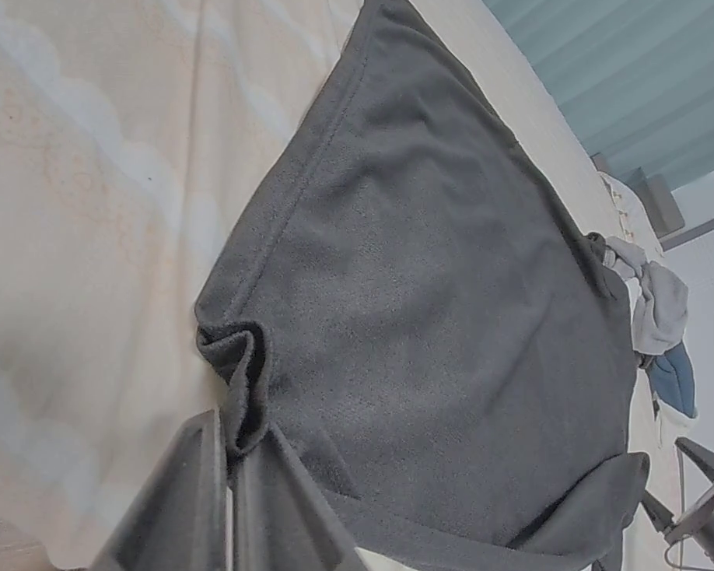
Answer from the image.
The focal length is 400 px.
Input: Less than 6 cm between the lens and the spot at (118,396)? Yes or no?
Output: No.
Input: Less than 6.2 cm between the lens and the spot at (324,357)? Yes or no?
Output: No.
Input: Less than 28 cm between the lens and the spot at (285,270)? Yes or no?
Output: Yes.
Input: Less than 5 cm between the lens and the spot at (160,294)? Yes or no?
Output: No.
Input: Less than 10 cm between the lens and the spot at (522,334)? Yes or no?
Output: No.
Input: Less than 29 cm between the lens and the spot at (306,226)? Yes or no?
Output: Yes.
